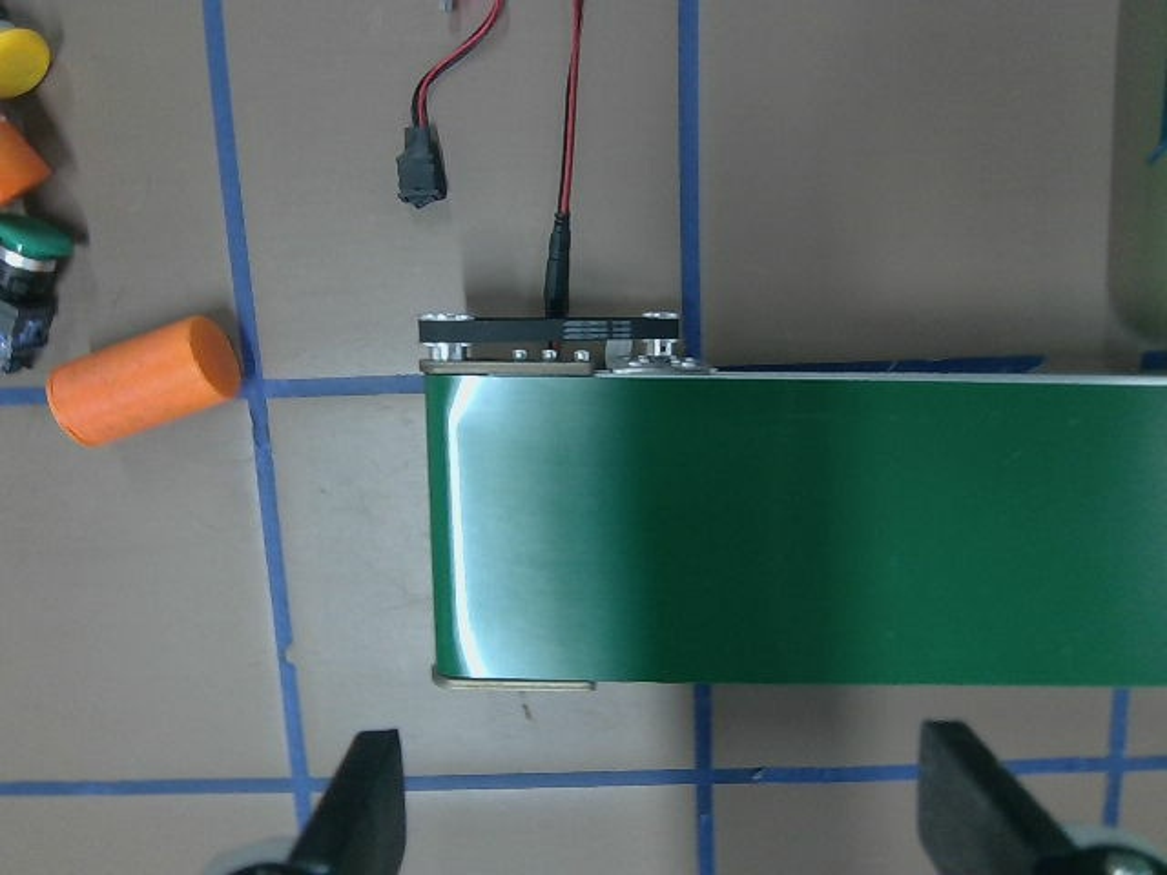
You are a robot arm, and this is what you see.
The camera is 0.456 metres above the work surface.
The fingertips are 0.309 metres off the work surface.
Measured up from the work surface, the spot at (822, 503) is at 0.074 metres.
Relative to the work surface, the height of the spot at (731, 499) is 0.074 metres.
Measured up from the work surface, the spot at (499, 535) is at 0.075 metres.
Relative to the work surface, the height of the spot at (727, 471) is 0.073 metres.
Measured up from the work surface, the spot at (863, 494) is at 0.074 metres.
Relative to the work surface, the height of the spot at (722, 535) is 0.074 metres.
